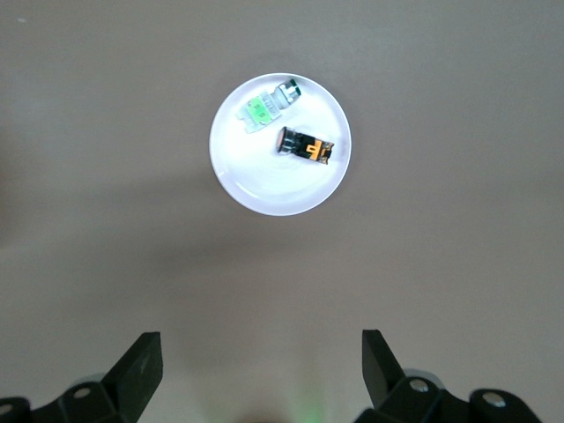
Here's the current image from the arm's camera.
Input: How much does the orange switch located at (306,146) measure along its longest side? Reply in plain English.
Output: Approximately 2.7 in.
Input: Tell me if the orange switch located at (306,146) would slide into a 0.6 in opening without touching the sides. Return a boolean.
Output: False
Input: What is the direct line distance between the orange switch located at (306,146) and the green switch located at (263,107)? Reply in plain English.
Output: Just about 2.8 in.
